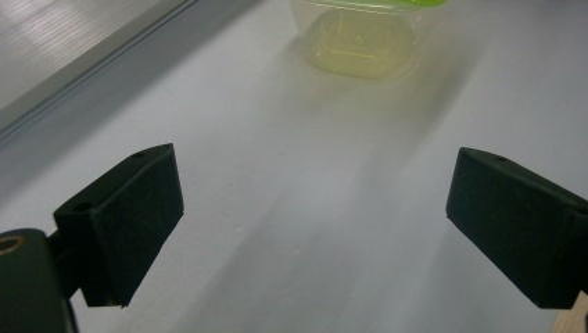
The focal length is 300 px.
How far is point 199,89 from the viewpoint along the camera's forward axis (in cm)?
18.2

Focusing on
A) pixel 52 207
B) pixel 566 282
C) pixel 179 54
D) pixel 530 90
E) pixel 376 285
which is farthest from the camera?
pixel 179 54

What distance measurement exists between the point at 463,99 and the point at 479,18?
0.076 metres

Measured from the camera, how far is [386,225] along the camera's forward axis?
5.30 inches

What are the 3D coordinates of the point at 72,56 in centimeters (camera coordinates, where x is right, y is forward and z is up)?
(-13.3, 18.0, 6.6)

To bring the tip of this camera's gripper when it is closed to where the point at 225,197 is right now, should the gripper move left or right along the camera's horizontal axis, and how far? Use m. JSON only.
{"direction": "left", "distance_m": 0.043}

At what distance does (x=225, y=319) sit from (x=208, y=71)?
14.2cm

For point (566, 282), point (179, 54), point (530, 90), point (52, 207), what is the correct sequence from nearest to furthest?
point (566, 282), point (52, 207), point (530, 90), point (179, 54)

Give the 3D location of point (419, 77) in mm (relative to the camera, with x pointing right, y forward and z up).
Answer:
(76, 178, 53)

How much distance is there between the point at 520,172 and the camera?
72mm

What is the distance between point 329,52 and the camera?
0.192 m

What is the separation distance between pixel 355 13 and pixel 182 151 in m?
0.152

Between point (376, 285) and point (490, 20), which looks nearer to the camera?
point (376, 285)

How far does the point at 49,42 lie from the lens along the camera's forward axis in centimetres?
18.9

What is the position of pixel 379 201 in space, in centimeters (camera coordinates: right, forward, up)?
(4.1, 14.1, -1.7)

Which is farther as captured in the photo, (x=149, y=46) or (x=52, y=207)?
(x=149, y=46)

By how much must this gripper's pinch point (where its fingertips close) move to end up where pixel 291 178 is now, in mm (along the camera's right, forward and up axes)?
(-11, 37, 1)

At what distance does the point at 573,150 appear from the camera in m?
0.149

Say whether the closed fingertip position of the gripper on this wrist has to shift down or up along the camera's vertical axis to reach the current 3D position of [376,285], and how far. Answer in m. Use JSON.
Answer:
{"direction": "down", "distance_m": 0.042}

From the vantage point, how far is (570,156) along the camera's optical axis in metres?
0.148

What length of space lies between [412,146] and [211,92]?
11.8cm

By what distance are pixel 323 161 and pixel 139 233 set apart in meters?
0.097

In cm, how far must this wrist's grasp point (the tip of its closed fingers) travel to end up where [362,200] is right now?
3.8

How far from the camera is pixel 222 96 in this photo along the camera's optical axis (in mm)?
178

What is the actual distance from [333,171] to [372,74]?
0.072 metres

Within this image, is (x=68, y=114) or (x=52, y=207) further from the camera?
(x=68, y=114)

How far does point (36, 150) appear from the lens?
6.52 inches
